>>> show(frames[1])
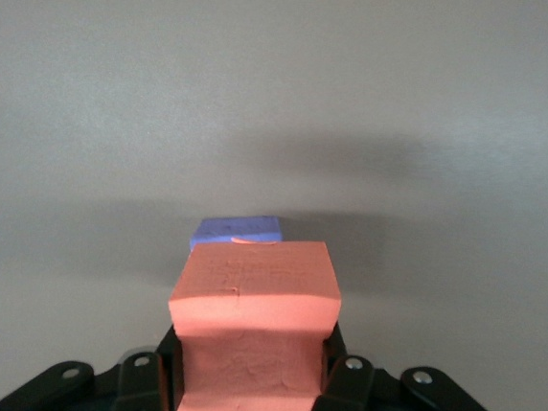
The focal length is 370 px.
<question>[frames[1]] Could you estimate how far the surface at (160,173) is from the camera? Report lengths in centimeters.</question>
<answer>30.4 cm</answer>
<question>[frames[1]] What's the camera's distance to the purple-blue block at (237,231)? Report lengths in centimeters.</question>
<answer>27.0 cm</answer>
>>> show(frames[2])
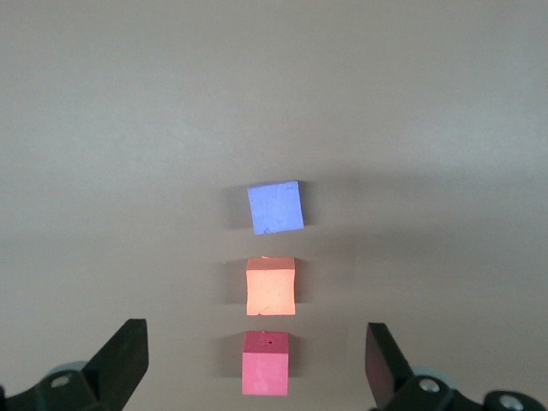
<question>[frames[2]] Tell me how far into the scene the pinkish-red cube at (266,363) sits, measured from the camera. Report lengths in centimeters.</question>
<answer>48.1 cm</answer>
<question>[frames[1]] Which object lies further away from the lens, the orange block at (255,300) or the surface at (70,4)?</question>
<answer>the surface at (70,4)</answer>
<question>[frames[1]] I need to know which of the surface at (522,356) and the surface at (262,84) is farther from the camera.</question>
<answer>the surface at (522,356)</answer>
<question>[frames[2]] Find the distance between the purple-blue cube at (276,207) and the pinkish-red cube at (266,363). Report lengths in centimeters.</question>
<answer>20.5 cm</answer>
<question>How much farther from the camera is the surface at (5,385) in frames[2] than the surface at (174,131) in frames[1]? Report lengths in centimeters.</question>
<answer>24.7 cm</answer>
